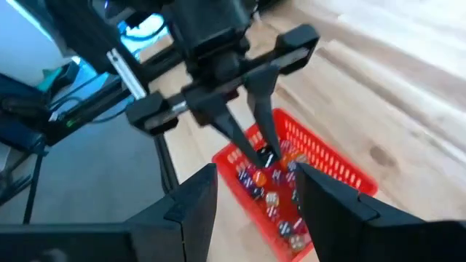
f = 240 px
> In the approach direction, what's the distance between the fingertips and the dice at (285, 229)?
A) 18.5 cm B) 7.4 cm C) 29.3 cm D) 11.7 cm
D
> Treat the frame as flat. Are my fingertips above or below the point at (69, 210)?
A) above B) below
A
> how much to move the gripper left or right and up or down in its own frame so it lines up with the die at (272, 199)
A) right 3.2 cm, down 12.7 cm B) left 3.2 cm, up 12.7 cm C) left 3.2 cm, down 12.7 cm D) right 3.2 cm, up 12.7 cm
A
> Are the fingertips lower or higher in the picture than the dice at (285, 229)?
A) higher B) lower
A
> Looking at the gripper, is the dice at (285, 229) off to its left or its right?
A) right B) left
A
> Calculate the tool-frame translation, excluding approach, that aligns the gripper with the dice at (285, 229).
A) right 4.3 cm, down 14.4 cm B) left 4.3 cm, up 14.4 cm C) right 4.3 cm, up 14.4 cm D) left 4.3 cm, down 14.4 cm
A
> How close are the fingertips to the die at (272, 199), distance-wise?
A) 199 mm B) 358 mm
A
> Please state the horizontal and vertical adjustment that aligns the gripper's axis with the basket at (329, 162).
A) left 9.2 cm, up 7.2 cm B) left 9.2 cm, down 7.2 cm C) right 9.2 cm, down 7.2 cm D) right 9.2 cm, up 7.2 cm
C
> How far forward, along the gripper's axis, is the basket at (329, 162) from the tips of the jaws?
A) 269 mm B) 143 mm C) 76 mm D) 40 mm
B
